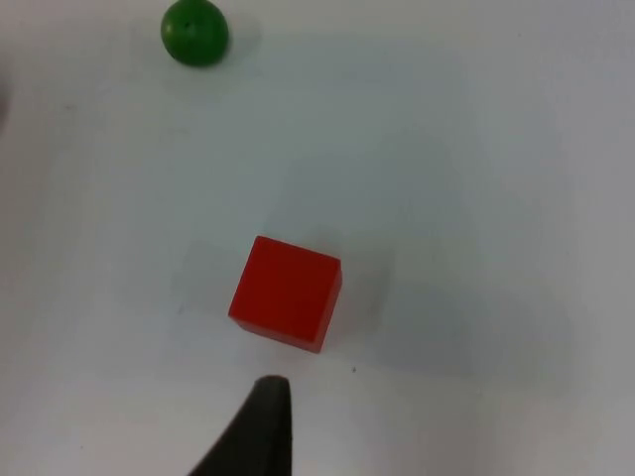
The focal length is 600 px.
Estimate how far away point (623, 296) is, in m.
0.365
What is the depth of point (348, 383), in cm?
35.8
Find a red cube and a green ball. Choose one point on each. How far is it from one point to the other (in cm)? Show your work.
Red cube: pixel (286, 294), depth ≈ 32.5 cm
Green ball: pixel (193, 31), depth ≈ 40.5 cm
Offset across the image ≈ 18.2 cm
Depth offset = 40.5 − 32.5 = 8.0 cm
Straight-line distance = √(offset across the image² + depth offset²) = √(18.2² + 8.0²) = 19.9 cm
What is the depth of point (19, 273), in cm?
39.1
